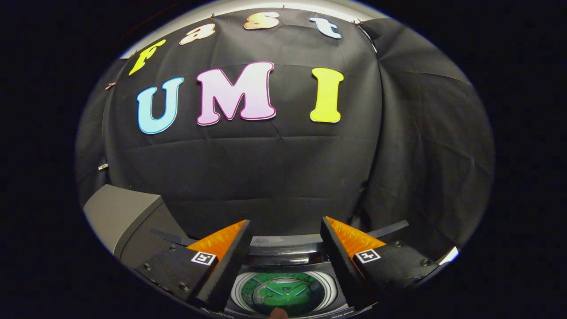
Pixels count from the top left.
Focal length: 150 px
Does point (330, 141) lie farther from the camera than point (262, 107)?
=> Yes
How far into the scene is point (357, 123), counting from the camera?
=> It's about 658 mm away.
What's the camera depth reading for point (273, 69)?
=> That's 512 mm.
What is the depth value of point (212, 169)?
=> Estimated at 640 mm.
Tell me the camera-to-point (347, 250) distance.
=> Point (347, 250) sits about 82 mm away.
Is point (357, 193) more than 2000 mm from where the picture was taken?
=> No
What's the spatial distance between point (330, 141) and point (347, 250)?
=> 651 mm or so.
